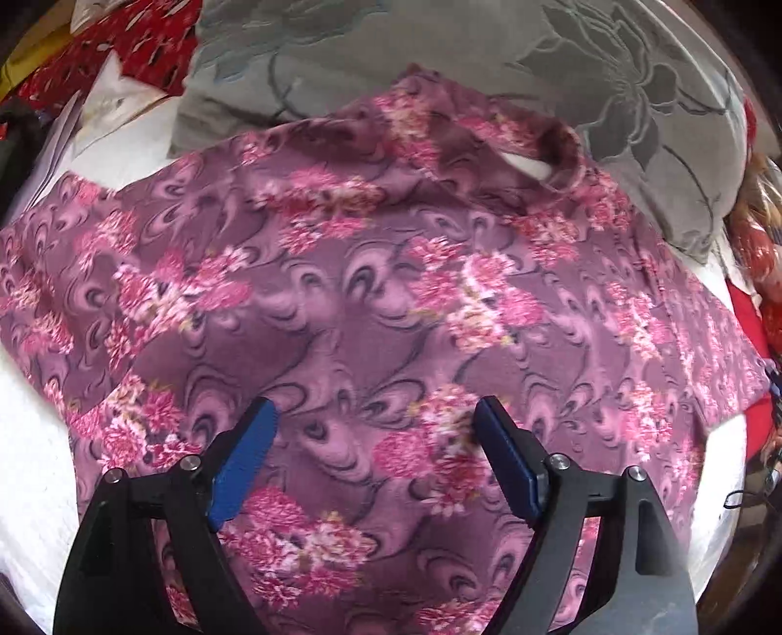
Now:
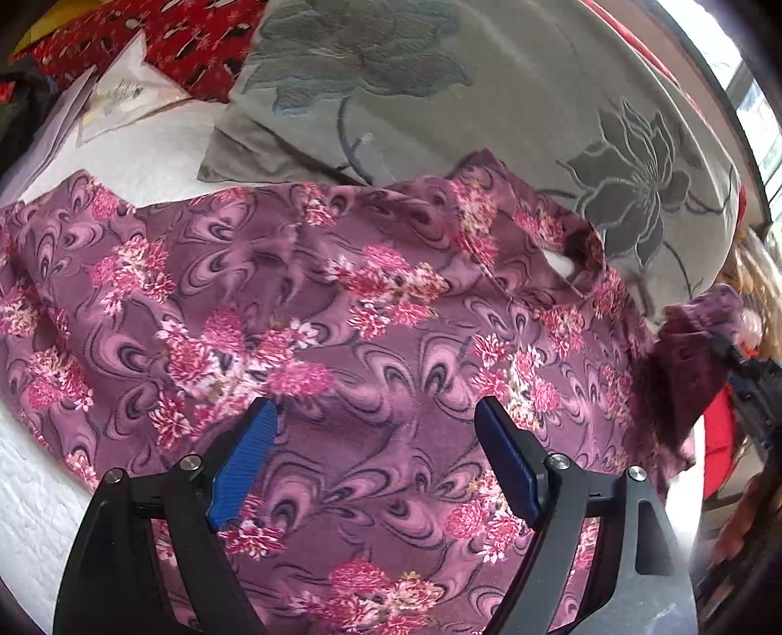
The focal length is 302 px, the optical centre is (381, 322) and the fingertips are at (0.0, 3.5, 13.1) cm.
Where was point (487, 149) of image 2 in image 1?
[415, 62]
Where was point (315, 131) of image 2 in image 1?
[251, 89]
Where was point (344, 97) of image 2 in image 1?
[273, 54]
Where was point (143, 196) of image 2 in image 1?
[123, 182]
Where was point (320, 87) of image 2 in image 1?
[252, 52]
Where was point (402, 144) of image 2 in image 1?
[331, 80]
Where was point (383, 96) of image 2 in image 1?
[309, 44]
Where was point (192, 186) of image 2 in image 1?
[161, 164]
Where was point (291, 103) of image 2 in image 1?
[229, 72]
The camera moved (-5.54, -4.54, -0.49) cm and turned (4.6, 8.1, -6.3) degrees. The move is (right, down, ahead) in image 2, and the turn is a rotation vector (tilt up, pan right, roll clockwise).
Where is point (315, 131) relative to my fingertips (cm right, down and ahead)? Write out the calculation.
In image 1: (251, 89)
Lens distortion: too large to triangulate
Estimated depth ≈ 15.4 cm
Right of the camera ≈ -4.0 cm
Down from the camera ≈ -11.7 cm
From the fingertips = (right, down, depth) - fingertips = (-4.0, -11.7, 15.4) - (0.0, 3.5, 13.1) = (-4.0, -15.2, 2.3) cm
Is that point where the fingertips would close? no
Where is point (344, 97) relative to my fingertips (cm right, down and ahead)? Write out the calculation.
In image 1: (273, 54)
Lens distortion: too large to triangulate
Estimated depth ≈ 14.7 cm
Right of the camera ≈ -2.3 cm
Down from the camera ≈ -13.9 cm
From the fingertips = (right, down, depth) - fingertips = (-2.3, -13.9, 14.7) - (0.0, 3.5, 13.1) = (-2.3, -17.4, 1.6) cm
Is that point where the fingertips would close? no
